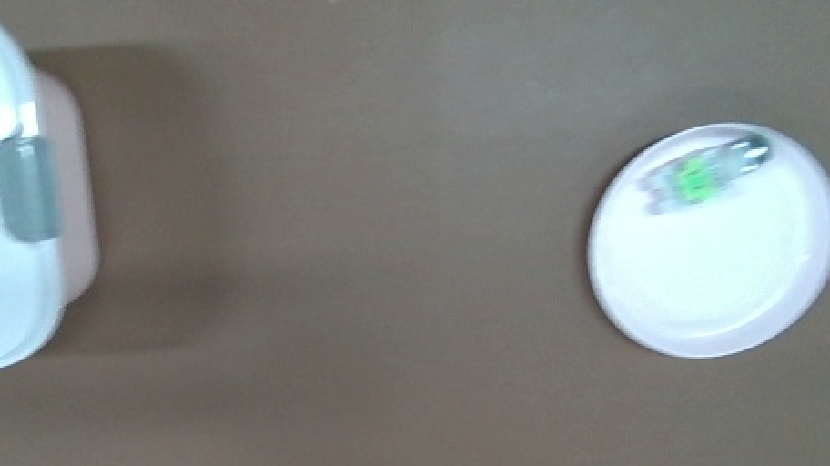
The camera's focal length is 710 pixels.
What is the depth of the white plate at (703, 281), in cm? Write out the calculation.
Real size ≈ 18.4 cm
Opposite edges: (713, 124), (713, 355)
Apparent size = 355 - 124 = 231 px
Distance = focal length * real size / apparent size = 710 * 18.4 / 231 = 56.6 cm
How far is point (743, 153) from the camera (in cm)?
52.5
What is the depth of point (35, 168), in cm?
44.7
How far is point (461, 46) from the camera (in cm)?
55.1
